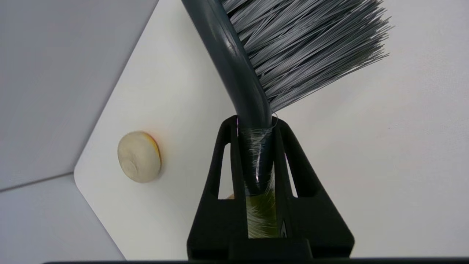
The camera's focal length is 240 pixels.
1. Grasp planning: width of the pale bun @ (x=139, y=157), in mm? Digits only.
57
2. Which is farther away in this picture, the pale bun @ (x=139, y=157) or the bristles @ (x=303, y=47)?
pale bun
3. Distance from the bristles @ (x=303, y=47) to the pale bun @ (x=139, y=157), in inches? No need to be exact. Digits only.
10
